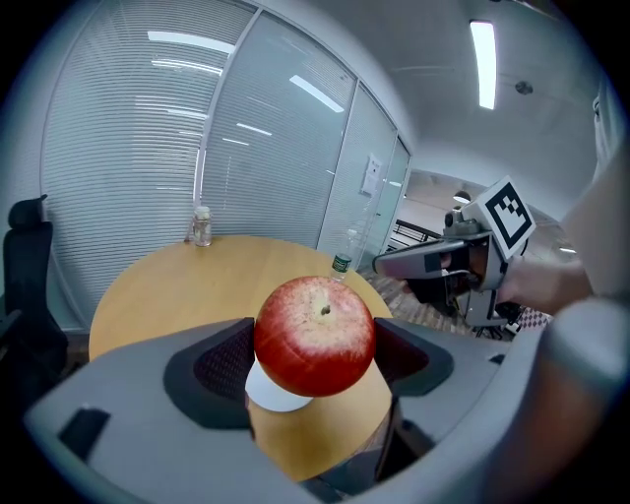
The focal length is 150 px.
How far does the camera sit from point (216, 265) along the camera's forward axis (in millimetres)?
501

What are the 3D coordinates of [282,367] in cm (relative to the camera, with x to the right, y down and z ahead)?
(-1.5, 5.2, 5.6)

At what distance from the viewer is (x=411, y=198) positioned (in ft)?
12.34

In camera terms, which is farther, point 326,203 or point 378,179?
point 378,179

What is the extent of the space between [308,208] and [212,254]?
0.91 m

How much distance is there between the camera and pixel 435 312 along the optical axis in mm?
1761

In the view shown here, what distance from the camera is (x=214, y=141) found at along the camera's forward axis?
0.62 m

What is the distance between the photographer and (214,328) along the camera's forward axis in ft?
0.18

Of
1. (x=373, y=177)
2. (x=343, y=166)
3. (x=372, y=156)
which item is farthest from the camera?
(x=373, y=177)

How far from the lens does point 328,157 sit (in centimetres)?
120.2

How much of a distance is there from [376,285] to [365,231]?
870 mm

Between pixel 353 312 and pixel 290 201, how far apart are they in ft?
3.85

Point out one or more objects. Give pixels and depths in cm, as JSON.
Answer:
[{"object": "red apple", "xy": [315, 334], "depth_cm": 5.9}]

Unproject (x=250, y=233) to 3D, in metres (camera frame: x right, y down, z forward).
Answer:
(-0.473, -0.124, 1.012)

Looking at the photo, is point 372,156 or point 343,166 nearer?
point 343,166

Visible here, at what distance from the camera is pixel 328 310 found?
0.07 m

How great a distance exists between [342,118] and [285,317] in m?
1.67

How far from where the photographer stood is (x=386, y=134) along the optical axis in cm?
167.8
